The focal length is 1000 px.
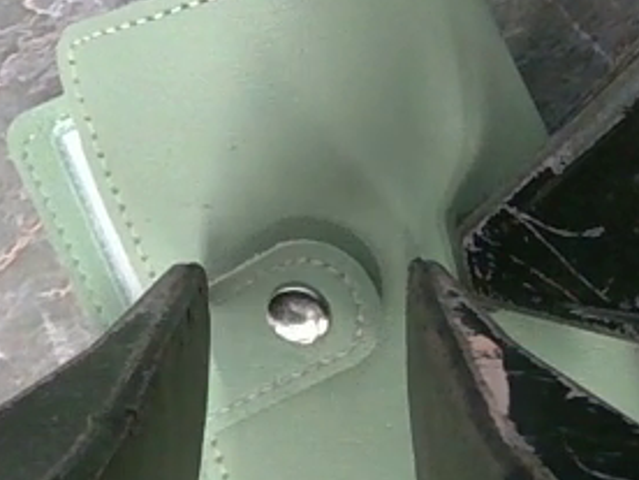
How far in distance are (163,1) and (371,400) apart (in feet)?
0.22

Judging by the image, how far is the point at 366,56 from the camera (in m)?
0.14

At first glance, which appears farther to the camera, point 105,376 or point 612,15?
point 612,15

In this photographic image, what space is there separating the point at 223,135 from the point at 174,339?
42 millimetres

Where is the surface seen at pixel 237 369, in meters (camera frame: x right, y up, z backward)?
(-0.013, -0.020, -0.156)

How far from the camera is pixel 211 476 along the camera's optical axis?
0.16m

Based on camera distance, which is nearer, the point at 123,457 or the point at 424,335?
the point at 123,457

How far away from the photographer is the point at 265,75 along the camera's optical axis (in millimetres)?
141

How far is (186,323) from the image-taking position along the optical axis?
12.2cm

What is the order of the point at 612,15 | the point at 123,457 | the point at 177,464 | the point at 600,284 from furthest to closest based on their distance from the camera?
the point at 612,15 > the point at 600,284 > the point at 177,464 > the point at 123,457

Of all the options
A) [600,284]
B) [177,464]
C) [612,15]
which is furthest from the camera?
[612,15]

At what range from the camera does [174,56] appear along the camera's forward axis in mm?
143

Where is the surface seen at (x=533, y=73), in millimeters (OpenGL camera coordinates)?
(34, 27, -159)

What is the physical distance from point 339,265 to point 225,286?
1.8cm

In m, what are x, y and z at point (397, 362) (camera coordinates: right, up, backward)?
(0.012, -0.018, -0.154)

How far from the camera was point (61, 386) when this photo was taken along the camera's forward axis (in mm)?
98

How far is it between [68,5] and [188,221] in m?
0.05

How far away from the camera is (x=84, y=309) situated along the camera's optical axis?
0.574 ft

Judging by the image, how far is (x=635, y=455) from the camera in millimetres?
81

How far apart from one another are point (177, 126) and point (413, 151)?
0.114 ft

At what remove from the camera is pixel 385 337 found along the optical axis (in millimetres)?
153

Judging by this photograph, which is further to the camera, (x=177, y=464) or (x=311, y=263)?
(x=311, y=263)

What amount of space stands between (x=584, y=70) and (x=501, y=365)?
72 millimetres
